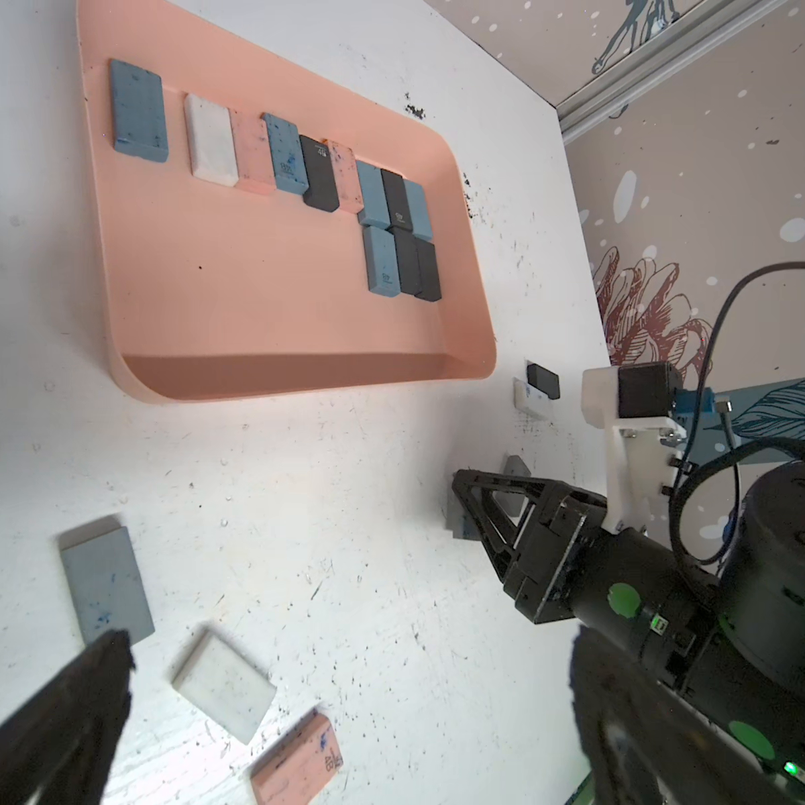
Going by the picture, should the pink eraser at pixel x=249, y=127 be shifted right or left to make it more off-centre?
Left

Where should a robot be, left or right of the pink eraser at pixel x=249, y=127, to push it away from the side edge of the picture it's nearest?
Left

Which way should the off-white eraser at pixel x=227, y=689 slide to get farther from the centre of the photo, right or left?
Left

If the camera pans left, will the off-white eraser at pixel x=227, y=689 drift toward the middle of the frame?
Yes

